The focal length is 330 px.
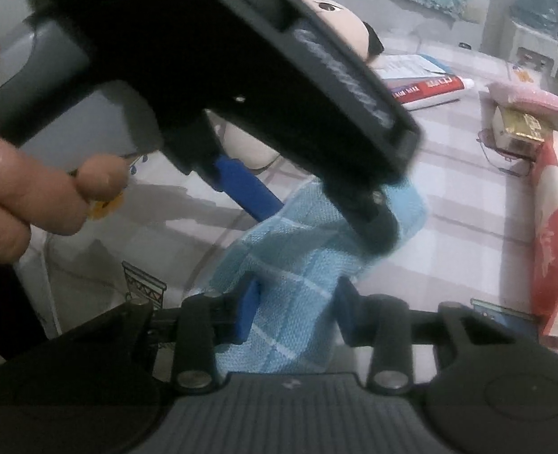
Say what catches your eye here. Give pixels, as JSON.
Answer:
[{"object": "water dispenser", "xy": [543, 19]}, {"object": "plush doll", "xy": [332, 19]}]

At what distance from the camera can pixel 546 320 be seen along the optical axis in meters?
0.13

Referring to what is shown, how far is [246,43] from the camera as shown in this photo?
0.06m

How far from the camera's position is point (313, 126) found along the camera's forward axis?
0.08 m

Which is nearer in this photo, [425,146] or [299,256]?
[299,256]

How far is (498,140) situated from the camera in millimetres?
260

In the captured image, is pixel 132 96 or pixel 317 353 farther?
pixel 317 353

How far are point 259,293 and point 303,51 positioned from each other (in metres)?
0.09

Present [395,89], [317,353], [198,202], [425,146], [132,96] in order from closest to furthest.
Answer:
[132,96]
[317,353]
[198,202]
[425,146]
[395,89]

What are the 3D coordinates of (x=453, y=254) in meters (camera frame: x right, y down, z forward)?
(0.108, 0.018, 0.188)

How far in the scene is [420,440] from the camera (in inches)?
1.60

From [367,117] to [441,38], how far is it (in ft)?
5.92

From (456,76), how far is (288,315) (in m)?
0.35

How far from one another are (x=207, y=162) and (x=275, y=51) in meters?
0.11

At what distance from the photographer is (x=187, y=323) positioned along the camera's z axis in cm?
8.3

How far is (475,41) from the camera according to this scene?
130.3 cm

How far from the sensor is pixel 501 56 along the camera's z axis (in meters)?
1.20

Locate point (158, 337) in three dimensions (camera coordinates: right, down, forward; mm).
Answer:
(-33, 31, 84)
